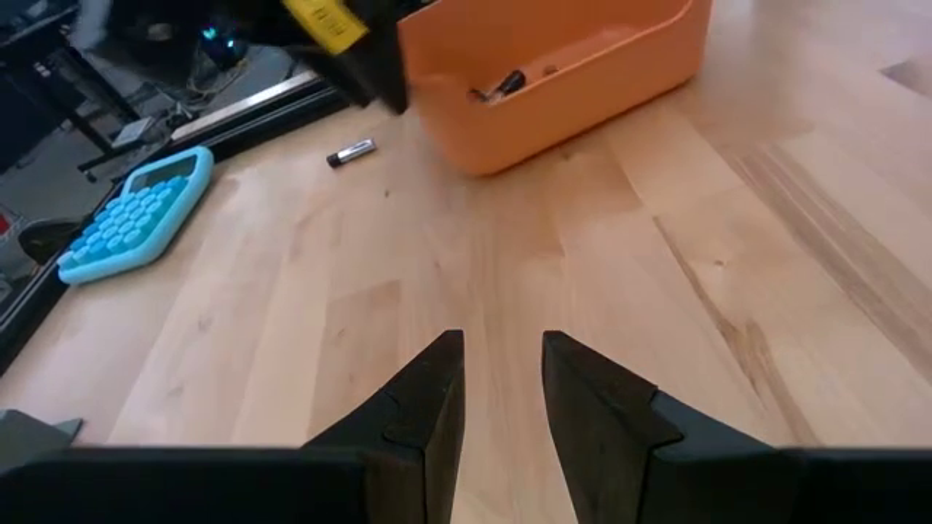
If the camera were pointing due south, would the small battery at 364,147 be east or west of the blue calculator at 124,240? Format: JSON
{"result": "west"}
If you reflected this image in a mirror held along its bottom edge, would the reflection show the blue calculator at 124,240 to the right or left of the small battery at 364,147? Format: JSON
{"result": "left"}
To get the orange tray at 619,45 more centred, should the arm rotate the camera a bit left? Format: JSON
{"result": "no"}
